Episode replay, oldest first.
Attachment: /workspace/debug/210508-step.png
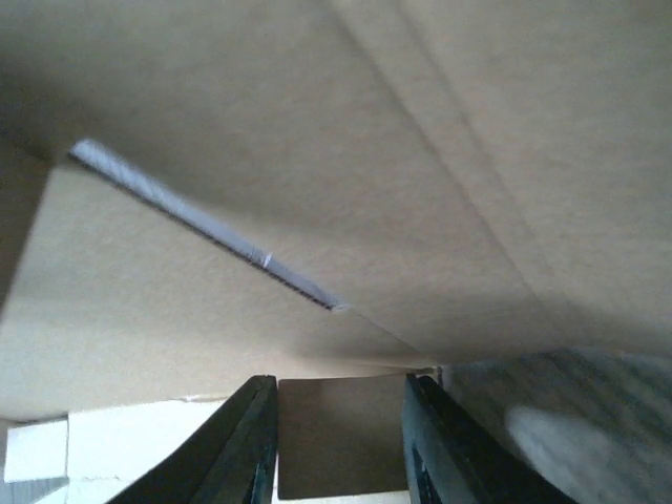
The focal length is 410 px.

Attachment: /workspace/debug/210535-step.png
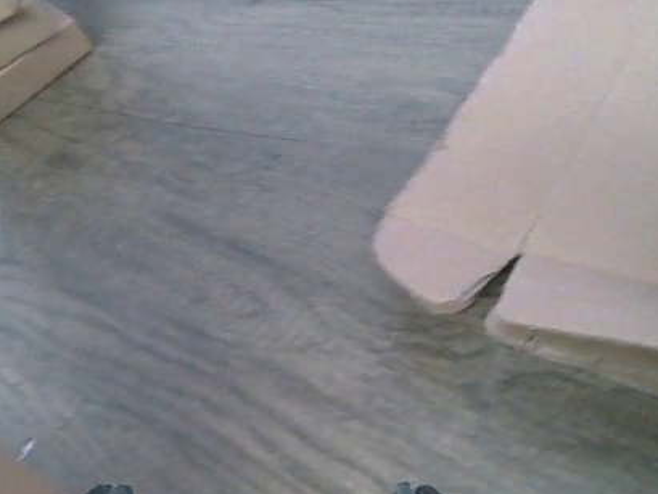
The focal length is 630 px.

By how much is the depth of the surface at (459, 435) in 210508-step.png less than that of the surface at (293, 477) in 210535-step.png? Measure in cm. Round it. 17cm
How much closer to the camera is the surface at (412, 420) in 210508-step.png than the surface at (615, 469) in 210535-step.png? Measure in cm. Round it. 11cm
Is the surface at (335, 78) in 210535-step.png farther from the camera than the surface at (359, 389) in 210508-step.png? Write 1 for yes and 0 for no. 1
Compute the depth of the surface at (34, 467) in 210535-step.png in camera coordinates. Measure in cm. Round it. 27cm
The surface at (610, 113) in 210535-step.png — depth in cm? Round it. 29cm
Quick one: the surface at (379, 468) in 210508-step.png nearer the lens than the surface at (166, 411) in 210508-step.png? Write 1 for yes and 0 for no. 1
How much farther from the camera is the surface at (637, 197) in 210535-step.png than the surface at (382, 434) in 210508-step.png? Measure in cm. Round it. 16cm
